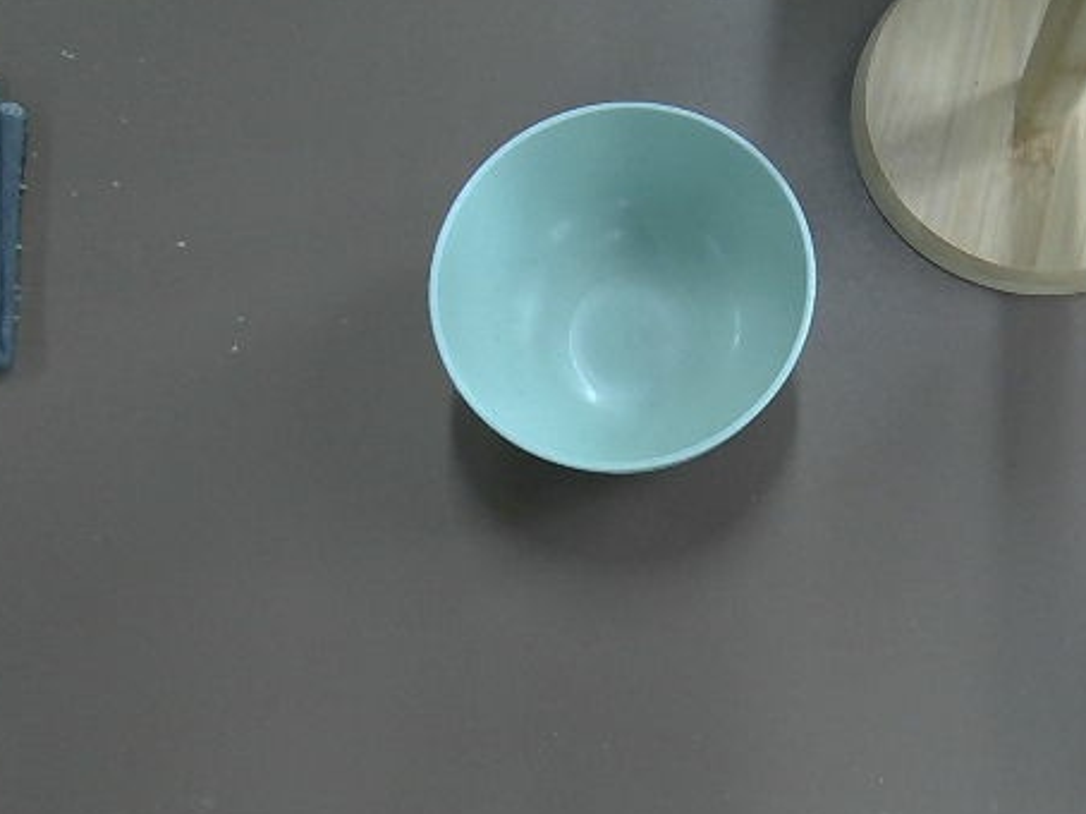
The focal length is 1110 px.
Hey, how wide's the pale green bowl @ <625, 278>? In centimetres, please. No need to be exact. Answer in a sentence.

To fit around the pale green bowl @ <625, 278>, the fingers should spread 13 cm.

